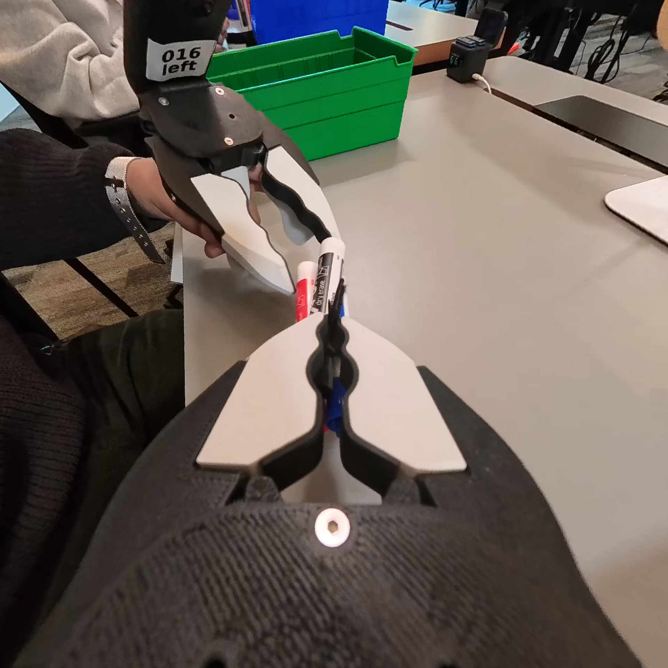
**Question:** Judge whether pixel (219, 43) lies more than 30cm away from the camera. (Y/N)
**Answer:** Y

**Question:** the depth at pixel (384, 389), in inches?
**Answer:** 3.4in

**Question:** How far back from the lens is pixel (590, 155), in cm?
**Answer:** 37.8cm

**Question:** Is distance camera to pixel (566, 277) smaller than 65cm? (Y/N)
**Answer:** Y

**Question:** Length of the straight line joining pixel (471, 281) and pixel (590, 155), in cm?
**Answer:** 30.7cm

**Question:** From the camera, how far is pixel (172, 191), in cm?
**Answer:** 17.1cm

